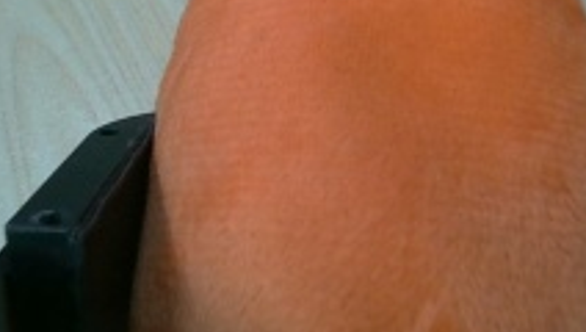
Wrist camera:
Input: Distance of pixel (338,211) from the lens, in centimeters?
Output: Pixel (338,211) sits about 6.2 cm away.
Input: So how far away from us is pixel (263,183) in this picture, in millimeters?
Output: Pixel (263,183) sits about 65 mm away.
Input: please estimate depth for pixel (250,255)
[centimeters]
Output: The camera is 6.5 cm from pixel (250,255).
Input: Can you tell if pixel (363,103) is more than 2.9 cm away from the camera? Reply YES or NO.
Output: YES.
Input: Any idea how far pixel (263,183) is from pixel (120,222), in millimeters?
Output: I get 21 mm.
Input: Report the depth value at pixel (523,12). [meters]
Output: About 0.069 m from the camera.
